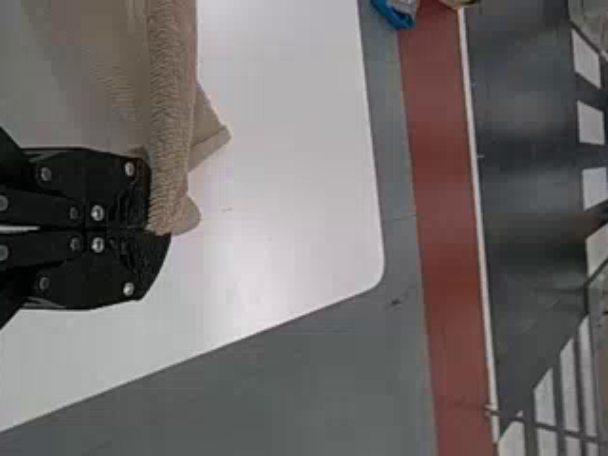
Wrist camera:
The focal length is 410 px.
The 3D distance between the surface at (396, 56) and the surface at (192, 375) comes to 1.85 m.
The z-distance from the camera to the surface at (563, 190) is 4.68 m.
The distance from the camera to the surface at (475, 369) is 2.76 m.
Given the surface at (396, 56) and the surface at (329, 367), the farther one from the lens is the surface at (396, 56).
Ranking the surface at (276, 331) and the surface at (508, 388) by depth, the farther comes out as the surface at (508, 388).
